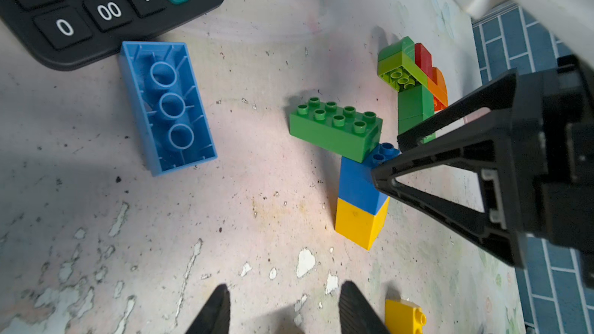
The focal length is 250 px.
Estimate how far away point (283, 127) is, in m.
0.206
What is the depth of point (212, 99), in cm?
17.1
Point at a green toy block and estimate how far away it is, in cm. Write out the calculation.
Pixel: (337, 129)
Edges: (296, 109), (378, 142)
Size in pixels = sqrt((378 - 296)^2 + (142 - 109)^2) = 88 px
True size: about 6.7 cm
Distance = focal length * true size / size in pixels = 250 * 6.7 / 88 = 19.0 cm
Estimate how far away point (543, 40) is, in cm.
59.7
